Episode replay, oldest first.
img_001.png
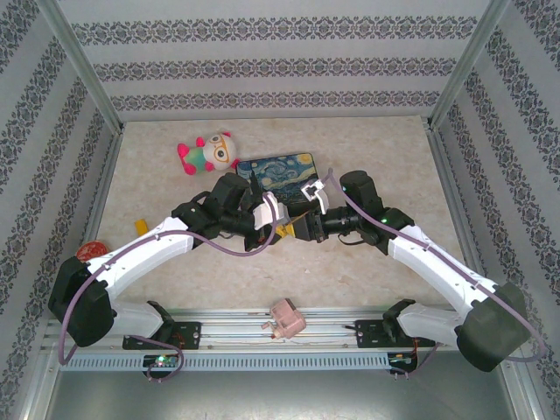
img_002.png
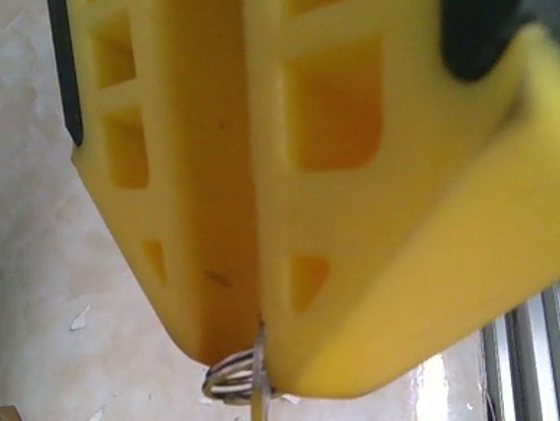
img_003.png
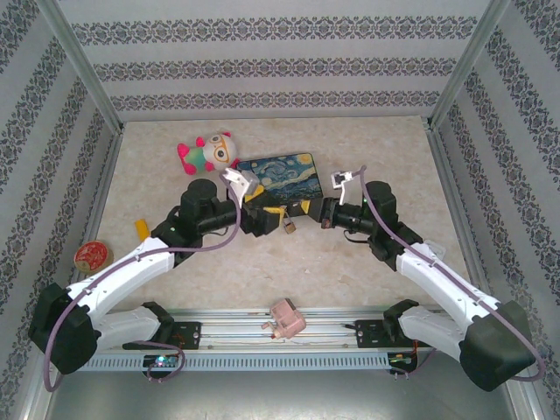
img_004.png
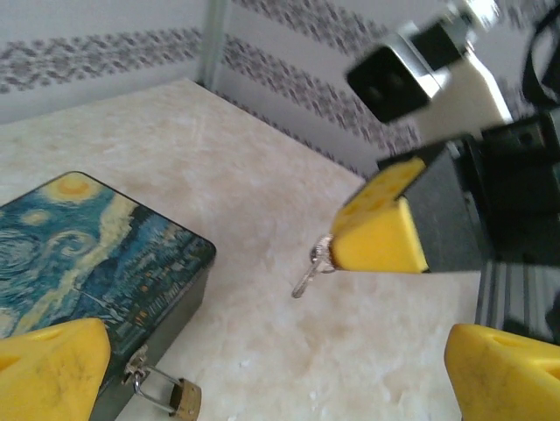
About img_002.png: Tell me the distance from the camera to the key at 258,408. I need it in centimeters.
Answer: 6.6
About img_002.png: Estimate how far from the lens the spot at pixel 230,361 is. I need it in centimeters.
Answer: 6.8
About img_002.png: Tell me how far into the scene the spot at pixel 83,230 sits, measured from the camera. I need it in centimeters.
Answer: 31.8
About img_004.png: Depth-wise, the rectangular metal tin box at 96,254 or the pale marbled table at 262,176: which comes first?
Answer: rectangular metal tin box
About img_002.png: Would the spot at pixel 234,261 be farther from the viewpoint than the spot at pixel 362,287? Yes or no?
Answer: Yes.
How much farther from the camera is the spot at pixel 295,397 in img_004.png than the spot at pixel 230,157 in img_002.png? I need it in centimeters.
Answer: 26.1
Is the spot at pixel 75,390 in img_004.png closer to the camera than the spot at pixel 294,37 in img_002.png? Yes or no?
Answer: No.
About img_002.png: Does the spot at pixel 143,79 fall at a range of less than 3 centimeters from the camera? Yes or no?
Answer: No.
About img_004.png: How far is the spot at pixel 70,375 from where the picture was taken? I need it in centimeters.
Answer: 7.9
